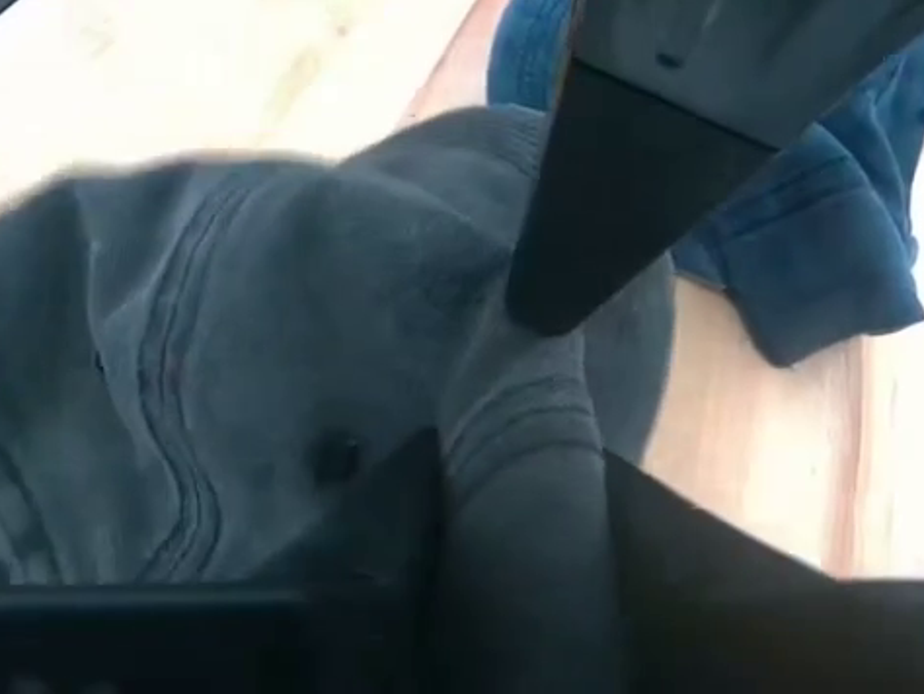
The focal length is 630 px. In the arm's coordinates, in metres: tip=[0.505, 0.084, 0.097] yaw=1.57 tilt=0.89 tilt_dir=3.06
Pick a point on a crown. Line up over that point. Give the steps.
Crown: at (515, 410)
Going straight down, the gripper lands at: (501, 454)
Offset right in the picture ≈ 0.000 m
Offset up in the picture ≈ 0.001 m
Picture right, in the arm's axes = (cos(yaw), sin(yaw)) = (cos(1.57), sin(1.57)) = (0.001, 1.000)
Picture up, in the arm's axes = (-sin(yaw), cos(yaw)) = (-1.000, 0.001)
Move = offset right * picture right + offset up * picture up = 0.000 * (0.001, 1.000) + 0.001 * (-1.000, 0.001) = (-0.001, 0.000) m
New position = tip + move = (0.505, 0.084) + (-0.001, 0.000) = (0.504, 0.084) m
Length of the move = sqrt((-0.001)^2 + 0.000^2) = 0.001 m
Already lined up (within 0.02 m)? 0.001 < 0.02, so yes
